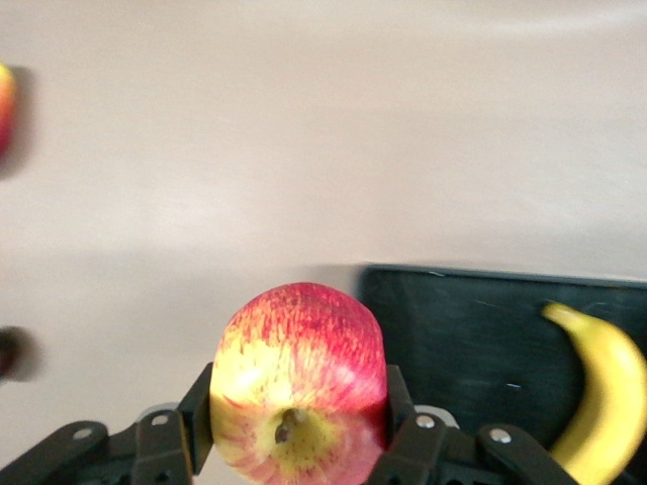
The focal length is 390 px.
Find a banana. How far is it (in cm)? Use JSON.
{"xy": [603, 434], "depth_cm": 32.6}
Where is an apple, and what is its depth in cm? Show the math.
Pixel: (297, 393)
Edge pixels: (210, 383), (386, 383)
Size in the image = 386 - 210 = 176 px
Actual size ~ 6.0 cm
Depth = focal length * actual size / size in the image = 390 * 6.0 / 176 = 13.3 cm
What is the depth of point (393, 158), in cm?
37.4
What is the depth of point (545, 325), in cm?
36.4
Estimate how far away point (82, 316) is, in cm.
41.1
